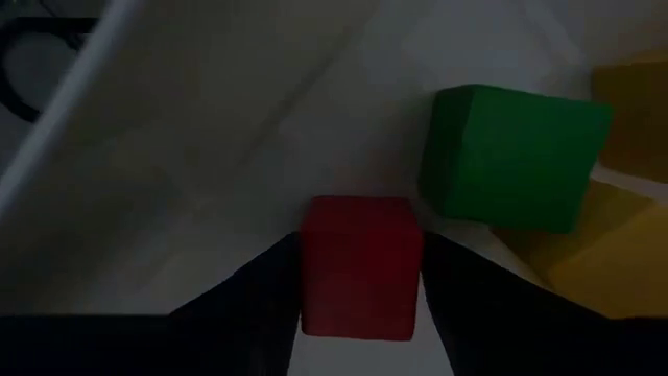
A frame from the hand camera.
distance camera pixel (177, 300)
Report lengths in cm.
12.1 cm.
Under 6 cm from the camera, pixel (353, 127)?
No.
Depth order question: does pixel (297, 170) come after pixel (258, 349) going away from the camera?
Yes.
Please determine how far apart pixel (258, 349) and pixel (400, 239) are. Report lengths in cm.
3.9 cm.
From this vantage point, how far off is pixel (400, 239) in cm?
8.1 cm.
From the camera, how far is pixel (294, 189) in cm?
10.8 cm.
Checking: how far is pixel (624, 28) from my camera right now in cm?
8.9 cm.
